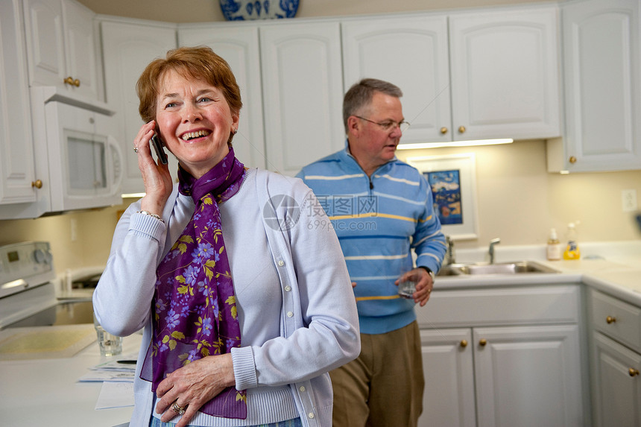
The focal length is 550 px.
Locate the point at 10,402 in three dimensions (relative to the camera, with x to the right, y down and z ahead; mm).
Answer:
(-653, 398, 1146)

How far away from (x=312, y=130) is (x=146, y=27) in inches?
37.2

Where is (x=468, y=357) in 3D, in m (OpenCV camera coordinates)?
(0.65, 0.63, 2.40)

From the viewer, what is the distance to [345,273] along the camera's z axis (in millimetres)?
965

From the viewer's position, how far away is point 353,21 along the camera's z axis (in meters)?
2.66

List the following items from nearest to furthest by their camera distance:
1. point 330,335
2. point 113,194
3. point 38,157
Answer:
point 330,335
point 38,157
point 113,194

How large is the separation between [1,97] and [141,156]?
1212 mm

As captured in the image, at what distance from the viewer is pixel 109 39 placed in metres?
2.60

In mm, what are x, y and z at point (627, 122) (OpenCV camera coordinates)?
(1410, -418, 2506)

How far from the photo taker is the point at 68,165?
7.07 feet

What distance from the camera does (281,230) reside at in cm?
95

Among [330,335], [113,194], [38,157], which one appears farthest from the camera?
[113,194]

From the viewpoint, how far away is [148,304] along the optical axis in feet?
2.99

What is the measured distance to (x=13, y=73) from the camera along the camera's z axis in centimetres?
198

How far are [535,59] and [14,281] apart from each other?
2506 mm

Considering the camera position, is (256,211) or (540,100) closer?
(256,211)

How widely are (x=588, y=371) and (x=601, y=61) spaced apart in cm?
141

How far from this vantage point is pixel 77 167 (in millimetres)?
2238

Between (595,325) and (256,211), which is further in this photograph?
(595,325)

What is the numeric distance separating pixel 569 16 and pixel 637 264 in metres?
1.21

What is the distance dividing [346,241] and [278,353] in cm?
82

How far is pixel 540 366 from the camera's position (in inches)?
93.8
